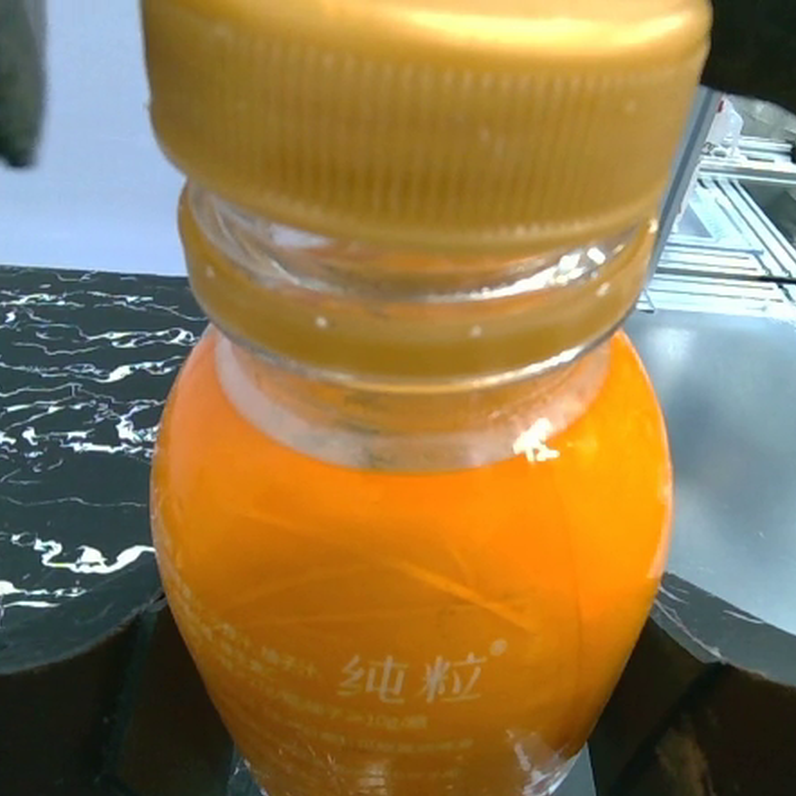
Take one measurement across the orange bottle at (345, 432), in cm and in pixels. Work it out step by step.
Actual size: about 6.1 cm
Endpoints: (161, 432), (663, 432)
Size in pixels = 663 - 161 = 502 px
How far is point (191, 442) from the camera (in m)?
0.079
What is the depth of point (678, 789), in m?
0.085
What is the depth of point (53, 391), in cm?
64.1
